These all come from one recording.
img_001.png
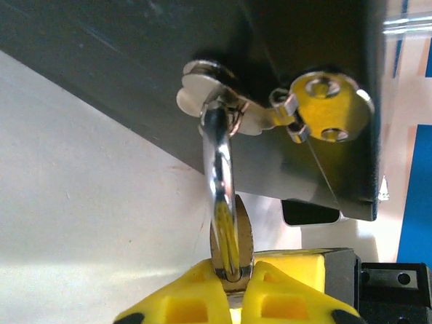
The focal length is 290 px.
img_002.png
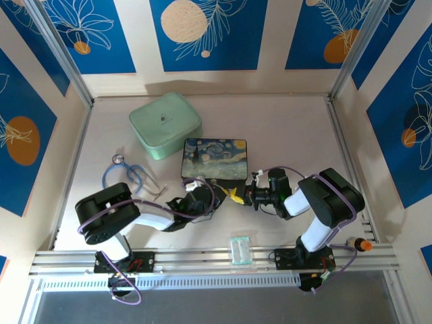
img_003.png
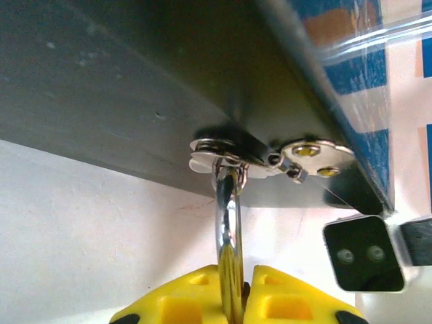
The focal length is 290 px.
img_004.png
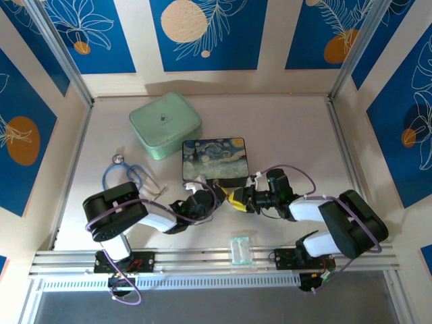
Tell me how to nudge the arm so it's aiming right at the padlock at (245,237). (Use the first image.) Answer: right: 0.1 inches and up: 0.6 inches
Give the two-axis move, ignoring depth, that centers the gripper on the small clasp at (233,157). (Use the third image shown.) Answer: left: 0.1 inches and up: 1.7 inches
